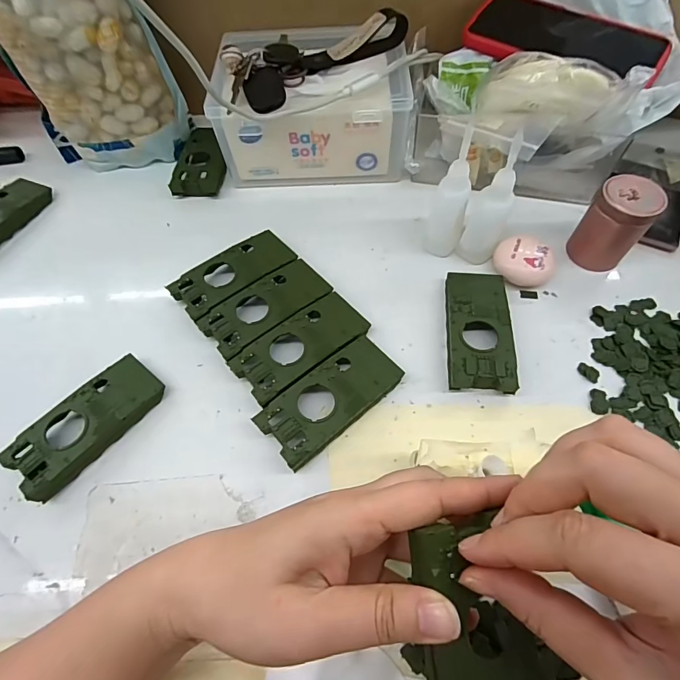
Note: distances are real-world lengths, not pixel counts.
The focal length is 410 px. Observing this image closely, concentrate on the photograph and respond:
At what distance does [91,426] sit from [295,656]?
21.6 centimetres

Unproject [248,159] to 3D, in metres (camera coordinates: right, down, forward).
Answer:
(-0.089, -0.175, 0.400)

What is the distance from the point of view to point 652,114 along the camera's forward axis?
0.337 m

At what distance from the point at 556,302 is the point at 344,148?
23.5cm

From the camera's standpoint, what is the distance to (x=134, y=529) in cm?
27.0

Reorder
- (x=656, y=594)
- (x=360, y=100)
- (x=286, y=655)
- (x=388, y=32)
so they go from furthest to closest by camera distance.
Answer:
(x=388, y=32) > (x=360, y=100) > (x=286, y=655) > (x=656, y=594)

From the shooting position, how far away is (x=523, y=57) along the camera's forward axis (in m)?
0.337

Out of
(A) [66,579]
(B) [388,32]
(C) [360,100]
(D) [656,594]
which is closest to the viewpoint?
(D) [656,594]

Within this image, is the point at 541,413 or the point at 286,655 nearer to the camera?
the point at 286,655

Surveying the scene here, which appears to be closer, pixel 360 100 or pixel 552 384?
pixel 552 384

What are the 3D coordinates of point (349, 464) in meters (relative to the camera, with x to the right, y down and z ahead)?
(0.007, 0.085, 0.283)

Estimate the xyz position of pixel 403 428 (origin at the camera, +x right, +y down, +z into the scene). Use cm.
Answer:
(4.5, 6.3, 29.4)

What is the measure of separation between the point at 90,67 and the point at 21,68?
6.0 cm

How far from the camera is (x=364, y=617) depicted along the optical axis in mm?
154

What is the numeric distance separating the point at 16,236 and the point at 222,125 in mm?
231

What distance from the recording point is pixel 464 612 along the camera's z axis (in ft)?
0.525

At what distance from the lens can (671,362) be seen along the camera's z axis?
0.306 metres

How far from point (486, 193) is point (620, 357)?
15.9cm

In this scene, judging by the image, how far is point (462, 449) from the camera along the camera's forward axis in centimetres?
25.1

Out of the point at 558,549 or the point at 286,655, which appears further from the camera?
the point at 286,655

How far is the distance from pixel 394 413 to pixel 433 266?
14.0 centimetres

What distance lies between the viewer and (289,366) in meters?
0.301

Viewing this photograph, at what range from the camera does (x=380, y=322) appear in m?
0.336
